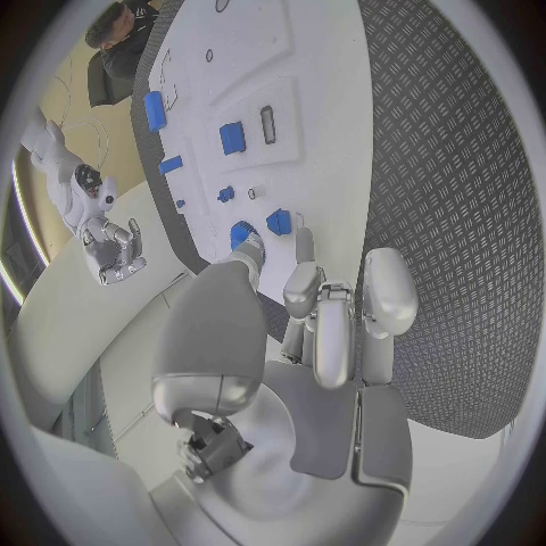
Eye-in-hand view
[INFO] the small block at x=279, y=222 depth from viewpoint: 15.1 centimeters.
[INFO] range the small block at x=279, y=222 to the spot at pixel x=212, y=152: 11.5 centimeters.
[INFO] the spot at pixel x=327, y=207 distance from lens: 11.9 centimeters.
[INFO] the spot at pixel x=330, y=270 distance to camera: 15.0 centimeters.
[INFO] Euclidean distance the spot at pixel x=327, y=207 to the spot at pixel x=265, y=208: 6.9 centimeters.
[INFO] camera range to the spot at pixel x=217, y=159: 15.8 centimeters.
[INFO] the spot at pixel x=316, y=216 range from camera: 12.9 centimeters.
